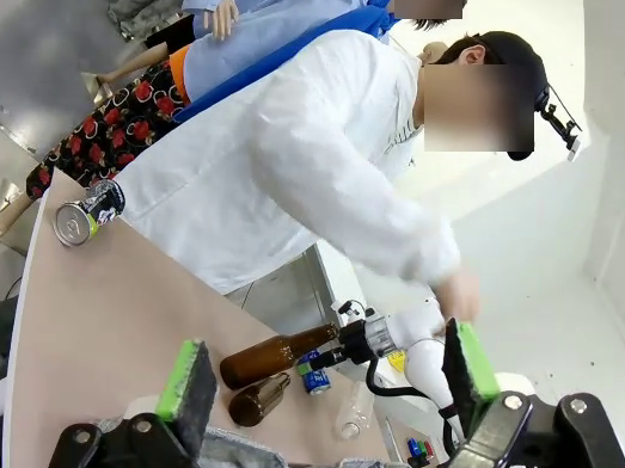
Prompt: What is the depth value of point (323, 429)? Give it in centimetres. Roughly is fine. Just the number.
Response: 88

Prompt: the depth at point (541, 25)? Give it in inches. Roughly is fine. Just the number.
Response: 133

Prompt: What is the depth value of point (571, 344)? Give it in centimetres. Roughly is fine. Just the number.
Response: 327

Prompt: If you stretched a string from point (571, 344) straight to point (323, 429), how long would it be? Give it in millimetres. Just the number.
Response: 3339

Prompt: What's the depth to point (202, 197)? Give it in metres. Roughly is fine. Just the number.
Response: 0.69

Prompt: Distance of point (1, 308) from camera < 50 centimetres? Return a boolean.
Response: False

